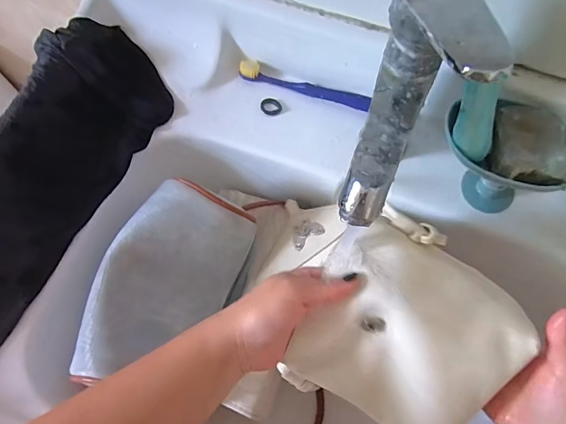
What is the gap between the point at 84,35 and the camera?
1.335 feet

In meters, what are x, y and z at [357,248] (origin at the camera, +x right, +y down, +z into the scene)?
(0.055, 0.027, 0.294)

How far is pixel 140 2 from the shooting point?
407 millimetres

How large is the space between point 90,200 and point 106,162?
4.1cm

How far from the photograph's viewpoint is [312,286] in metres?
0.273

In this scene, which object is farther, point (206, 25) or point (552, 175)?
point (206, 25)

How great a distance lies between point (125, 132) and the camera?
1.342ft

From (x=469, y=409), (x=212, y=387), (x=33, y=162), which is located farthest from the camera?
(x=33, y=162)

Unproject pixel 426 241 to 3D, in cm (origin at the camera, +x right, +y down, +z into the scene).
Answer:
(10.8, 2.3, 29.8)

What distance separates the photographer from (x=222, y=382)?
266mm

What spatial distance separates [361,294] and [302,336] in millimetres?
55

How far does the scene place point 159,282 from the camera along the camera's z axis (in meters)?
0.368

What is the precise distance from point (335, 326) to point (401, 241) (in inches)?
3.19

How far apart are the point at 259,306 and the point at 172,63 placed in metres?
0.289

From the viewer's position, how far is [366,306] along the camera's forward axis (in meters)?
0.282

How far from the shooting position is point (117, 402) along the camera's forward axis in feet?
0.757

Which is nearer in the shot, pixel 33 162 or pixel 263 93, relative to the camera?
pixel 33 162

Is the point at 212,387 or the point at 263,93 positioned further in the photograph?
the point at 263,93

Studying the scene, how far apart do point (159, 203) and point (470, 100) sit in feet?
0.906

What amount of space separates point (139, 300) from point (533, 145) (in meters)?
0.350

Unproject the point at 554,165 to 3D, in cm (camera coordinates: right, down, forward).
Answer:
(21.1, -3.6, 30.8)

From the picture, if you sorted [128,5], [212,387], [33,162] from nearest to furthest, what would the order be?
[212,387] < [33,162] < [128,5]

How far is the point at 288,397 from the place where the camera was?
1.373 ft
